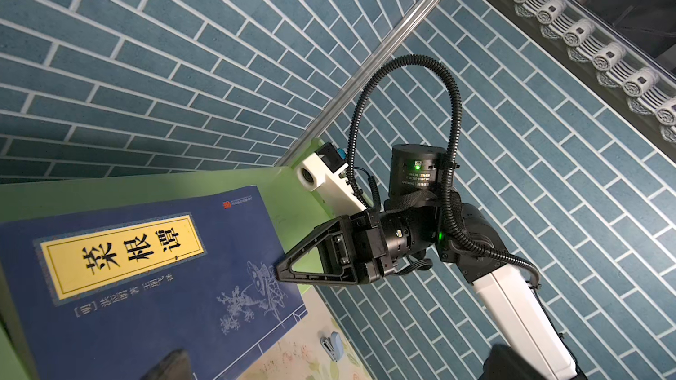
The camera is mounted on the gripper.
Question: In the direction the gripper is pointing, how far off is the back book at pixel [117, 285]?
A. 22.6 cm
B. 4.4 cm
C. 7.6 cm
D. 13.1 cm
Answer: C.

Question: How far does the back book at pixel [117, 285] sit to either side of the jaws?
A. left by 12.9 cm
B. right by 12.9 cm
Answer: A.

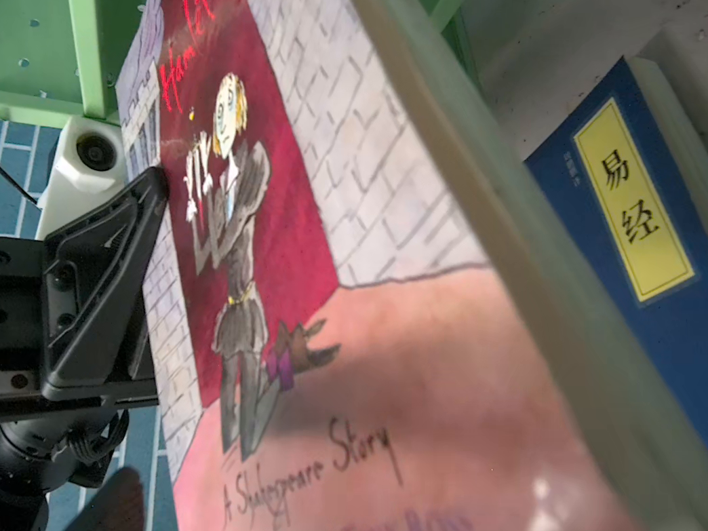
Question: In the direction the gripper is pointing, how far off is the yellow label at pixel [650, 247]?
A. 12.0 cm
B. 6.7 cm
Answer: A.

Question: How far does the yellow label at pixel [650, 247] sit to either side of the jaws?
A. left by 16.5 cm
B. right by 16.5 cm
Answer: B.

